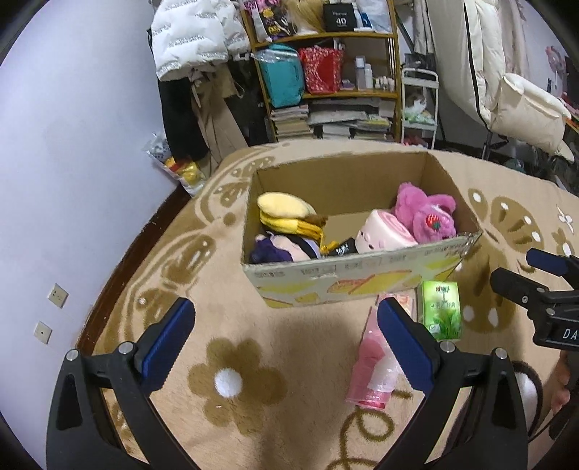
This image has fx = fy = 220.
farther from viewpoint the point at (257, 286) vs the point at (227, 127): The point at (227, 127).
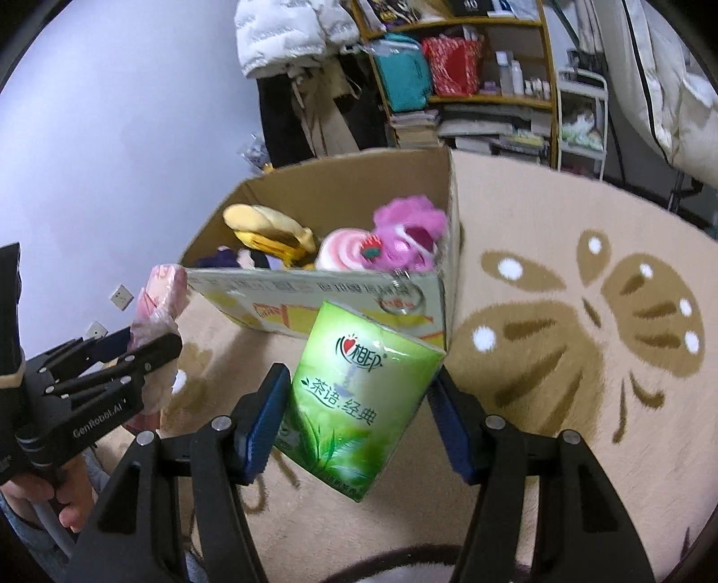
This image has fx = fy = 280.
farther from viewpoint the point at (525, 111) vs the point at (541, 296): The point at (525, 111).
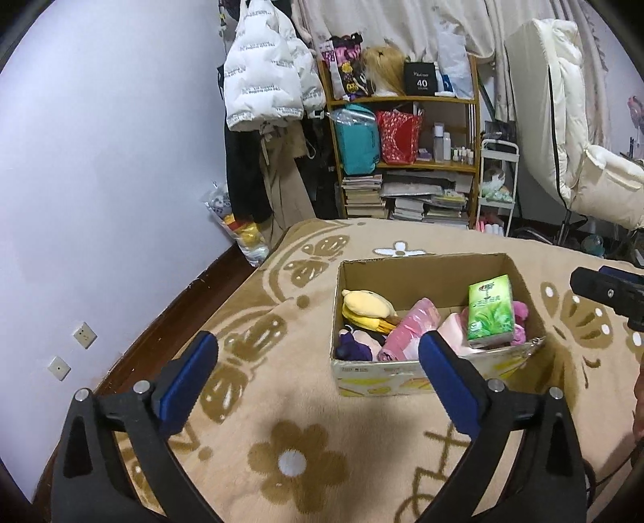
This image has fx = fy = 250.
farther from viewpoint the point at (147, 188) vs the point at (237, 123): The point at (147, 188).
